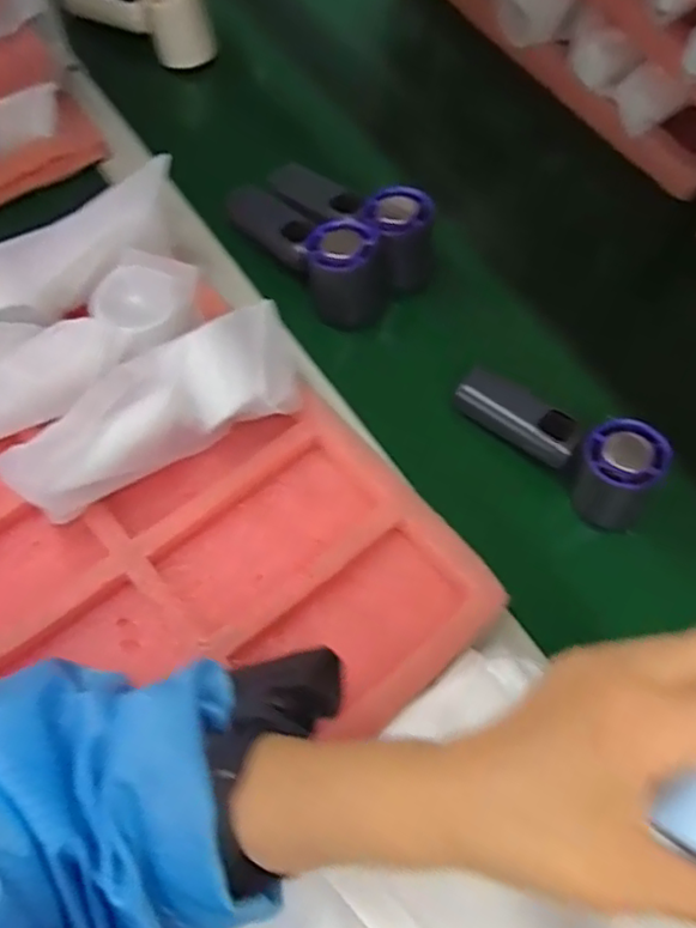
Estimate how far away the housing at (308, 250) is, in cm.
54.7
